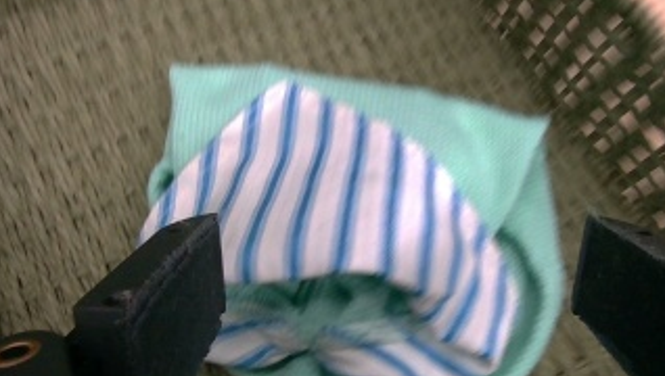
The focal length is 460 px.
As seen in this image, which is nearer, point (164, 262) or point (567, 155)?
point (164, 262)

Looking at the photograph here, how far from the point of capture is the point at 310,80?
213 mm

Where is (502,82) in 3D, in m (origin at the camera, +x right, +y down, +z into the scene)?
(0.083, -0.051, 0.219)

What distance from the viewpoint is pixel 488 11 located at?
229 mm

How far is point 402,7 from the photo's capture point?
0.234 metres

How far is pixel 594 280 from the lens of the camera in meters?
0.087

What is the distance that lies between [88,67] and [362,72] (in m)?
0.128

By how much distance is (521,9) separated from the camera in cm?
20.7

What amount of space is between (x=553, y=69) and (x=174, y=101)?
17.0 centimetres

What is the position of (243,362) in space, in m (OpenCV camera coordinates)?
(-0.032, 0.063, 0.162)

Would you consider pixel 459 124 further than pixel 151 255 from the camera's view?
Yes

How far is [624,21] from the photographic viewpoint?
162 mm

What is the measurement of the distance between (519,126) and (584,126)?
0.123ft

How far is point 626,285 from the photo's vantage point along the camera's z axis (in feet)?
0.257

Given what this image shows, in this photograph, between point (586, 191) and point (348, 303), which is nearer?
point (348, 303)

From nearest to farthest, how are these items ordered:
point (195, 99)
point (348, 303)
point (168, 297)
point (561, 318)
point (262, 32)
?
1. point (168, 297)
2. point (348, 303)
3. point (561, 318)
4. point (195, 99)
5. point (262, 32)

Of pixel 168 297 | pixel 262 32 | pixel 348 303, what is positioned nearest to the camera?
pixel 168 297

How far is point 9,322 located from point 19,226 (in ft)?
0.128

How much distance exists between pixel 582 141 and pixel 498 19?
0.073 metres

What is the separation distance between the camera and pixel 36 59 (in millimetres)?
222

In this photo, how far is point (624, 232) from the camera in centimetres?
8.1

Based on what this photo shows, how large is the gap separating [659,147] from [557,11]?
70mm

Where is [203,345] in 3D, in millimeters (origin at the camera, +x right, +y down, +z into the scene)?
(-25, 31, 89)
